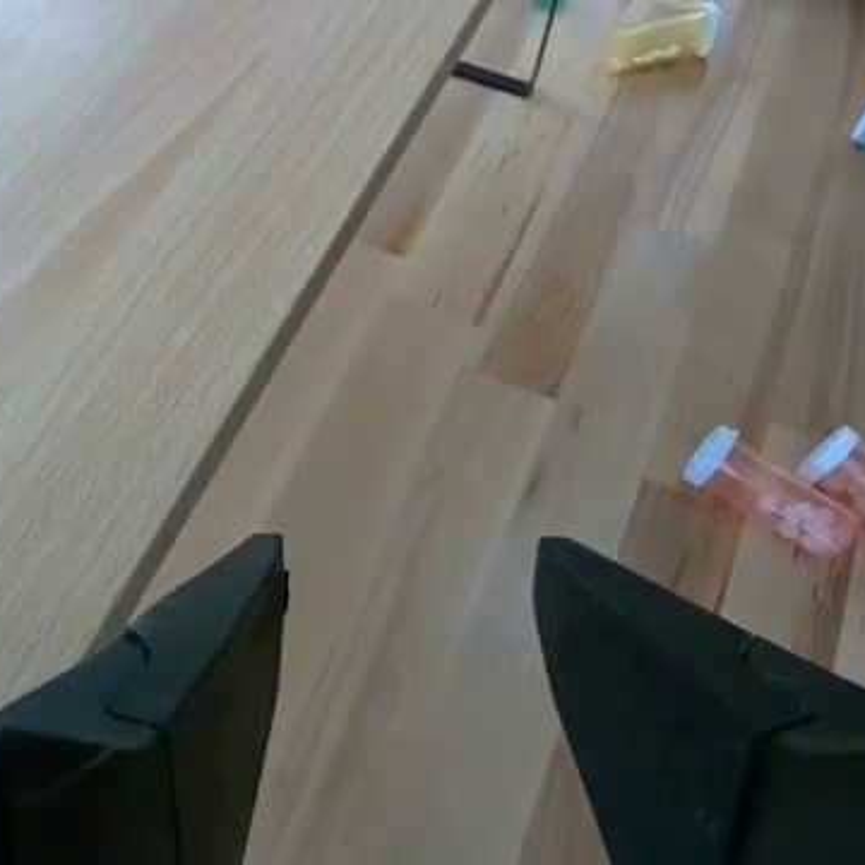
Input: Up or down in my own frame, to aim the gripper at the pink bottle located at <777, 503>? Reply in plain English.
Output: Move down.
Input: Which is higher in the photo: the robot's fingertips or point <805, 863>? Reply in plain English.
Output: In the photo, the robot's fingertips appear higher than point <805, 863>.
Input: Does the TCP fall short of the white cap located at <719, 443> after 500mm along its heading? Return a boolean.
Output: false
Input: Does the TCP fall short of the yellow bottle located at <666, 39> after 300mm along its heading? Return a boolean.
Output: true
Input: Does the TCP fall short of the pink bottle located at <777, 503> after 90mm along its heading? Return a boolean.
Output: true
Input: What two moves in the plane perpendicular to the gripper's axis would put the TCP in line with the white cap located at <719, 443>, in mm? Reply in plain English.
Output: It's 135mm right and 52mm down.
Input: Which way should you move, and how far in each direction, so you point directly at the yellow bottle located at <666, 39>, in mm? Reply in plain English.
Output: Go 163mm right and 118mm up.
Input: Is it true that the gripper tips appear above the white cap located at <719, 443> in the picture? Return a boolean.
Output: False.
